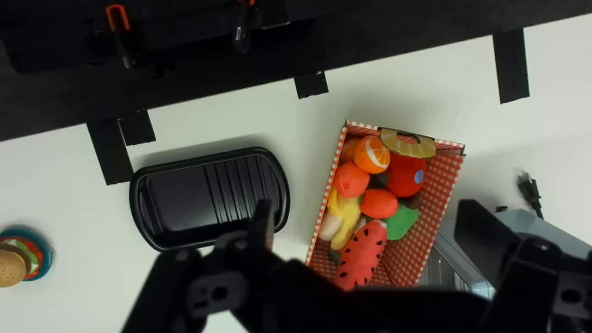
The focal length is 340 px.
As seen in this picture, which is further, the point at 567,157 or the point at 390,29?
the point at 390,29

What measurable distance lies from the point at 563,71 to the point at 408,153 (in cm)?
33.5

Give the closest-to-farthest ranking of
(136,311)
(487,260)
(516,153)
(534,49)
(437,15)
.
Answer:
(136,311), (487,260), (534,49), (516,153), (437,15)

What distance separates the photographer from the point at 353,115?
551 mm

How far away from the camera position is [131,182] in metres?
0.56

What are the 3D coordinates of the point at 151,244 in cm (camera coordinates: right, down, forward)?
(-24.9, 13.2, 58.0)

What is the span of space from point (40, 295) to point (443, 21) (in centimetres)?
138.1

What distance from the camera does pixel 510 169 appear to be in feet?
1.92

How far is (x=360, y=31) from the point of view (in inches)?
47.95

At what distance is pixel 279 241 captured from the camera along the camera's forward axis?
60.8 centimetres

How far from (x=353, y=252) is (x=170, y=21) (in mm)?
472

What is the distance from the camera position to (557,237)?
47.5 cm

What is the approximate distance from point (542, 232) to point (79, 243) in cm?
74.5

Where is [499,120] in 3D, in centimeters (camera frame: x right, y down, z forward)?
(33.6, -7.8, 56.2)

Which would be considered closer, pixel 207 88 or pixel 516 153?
pixel 516 153

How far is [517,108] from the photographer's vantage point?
558 mm

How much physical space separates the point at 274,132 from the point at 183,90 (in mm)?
828

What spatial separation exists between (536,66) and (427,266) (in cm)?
36.4

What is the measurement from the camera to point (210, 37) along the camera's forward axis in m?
0.56

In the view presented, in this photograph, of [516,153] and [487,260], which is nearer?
[487,260]

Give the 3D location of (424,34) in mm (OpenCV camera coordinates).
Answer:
(459, -479, 1225)

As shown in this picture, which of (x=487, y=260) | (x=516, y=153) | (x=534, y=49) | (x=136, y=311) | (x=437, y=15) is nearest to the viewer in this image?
(x=136, y=311)

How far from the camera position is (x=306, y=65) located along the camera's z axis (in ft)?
4.06
